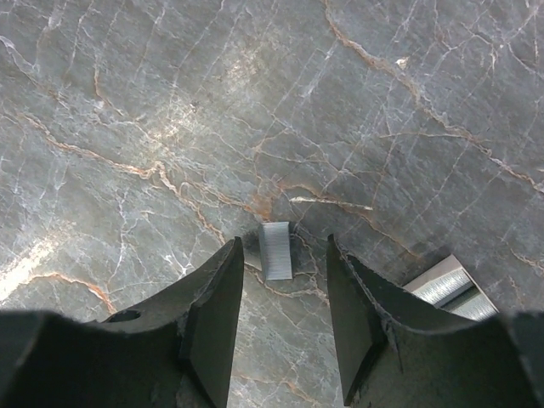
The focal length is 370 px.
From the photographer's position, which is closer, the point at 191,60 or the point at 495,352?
the point at 495,352

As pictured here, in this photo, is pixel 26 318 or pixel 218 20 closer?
pixel 26 318

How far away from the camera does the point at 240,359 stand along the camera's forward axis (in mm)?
170

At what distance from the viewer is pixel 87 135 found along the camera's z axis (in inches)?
6.14

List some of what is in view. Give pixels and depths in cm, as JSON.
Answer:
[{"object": "staples", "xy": [276, 251], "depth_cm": 15.4}]

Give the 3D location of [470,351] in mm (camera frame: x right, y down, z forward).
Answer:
(21, 15, 37)

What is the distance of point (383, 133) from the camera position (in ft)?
0.456

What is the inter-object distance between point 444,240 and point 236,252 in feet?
0.273

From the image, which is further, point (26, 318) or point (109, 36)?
point (109, 36)

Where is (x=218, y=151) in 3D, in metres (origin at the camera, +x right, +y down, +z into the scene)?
(-0.021, -0.021, 0.150)

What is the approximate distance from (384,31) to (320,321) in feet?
0.393

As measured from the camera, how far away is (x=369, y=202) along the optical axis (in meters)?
0.146

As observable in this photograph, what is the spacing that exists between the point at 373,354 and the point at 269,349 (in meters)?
0.111

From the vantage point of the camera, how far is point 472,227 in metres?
0.142

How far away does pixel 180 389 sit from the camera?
0.208ft

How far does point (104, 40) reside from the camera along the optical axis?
146mm

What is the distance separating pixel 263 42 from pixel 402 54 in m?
0.051

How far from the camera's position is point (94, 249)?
168mm
